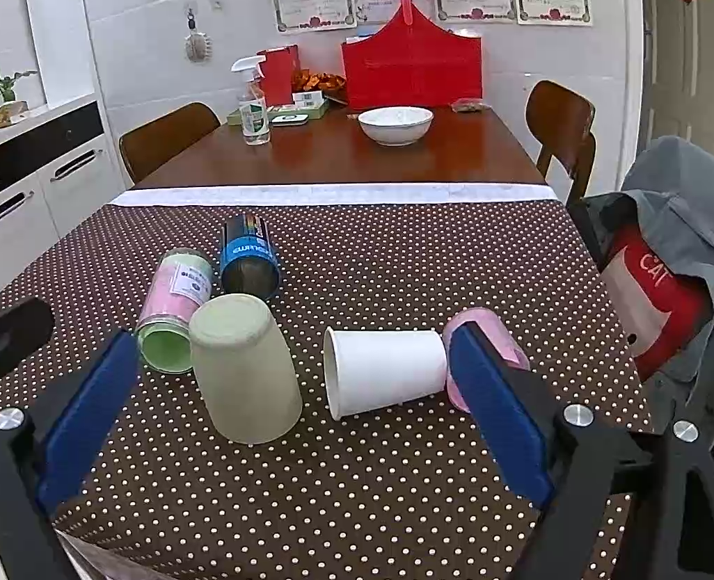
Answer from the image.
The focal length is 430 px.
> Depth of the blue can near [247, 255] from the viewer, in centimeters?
Estimated at 43.8 centimeters.
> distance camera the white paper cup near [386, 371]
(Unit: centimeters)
It's roughly 31.5 centimeters from the lens.
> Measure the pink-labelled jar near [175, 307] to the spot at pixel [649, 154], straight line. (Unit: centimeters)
It's about 82.1 centimeters.
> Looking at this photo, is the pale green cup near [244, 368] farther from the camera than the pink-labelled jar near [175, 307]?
No
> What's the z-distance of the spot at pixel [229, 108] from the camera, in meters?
Around 1.419 meters.
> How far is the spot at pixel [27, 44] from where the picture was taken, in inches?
Close to 47.2 inches.
